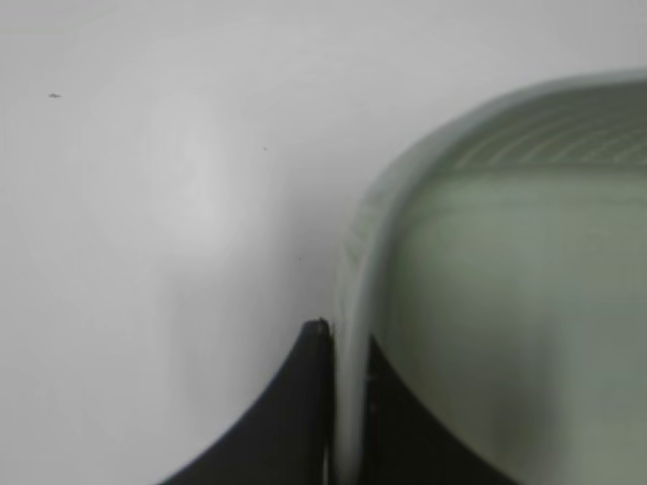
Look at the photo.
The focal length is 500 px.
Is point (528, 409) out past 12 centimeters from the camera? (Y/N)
Y
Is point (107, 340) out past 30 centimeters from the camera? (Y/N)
N
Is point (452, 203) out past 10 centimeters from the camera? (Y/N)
Y
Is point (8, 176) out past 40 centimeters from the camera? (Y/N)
N
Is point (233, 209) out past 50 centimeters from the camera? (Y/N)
N
